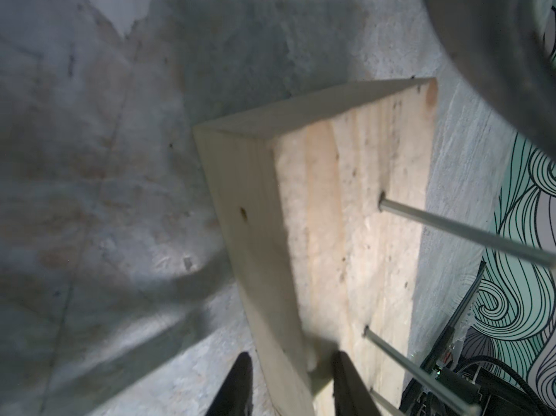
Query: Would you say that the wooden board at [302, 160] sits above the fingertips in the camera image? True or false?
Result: true
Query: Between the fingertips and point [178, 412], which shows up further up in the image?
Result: the fingertips
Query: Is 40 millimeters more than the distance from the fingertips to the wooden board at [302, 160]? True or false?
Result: false
